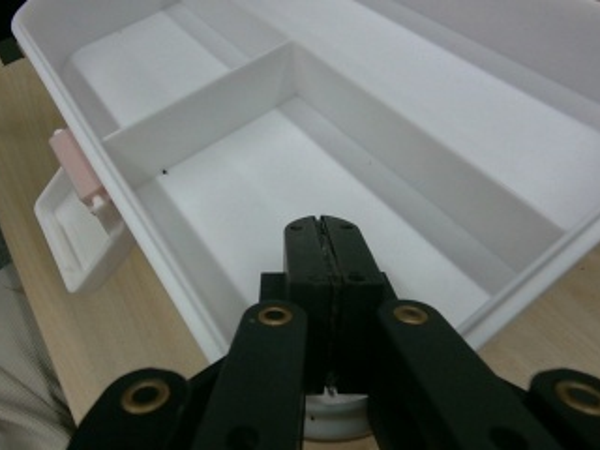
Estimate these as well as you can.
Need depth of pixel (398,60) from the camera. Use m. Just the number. 0.165
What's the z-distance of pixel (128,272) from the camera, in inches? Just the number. 9.7
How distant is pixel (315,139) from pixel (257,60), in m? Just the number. 0.034
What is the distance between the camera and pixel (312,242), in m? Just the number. 0.090
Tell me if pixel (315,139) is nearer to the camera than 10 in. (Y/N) Y.
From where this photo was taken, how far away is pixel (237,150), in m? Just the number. 0.146
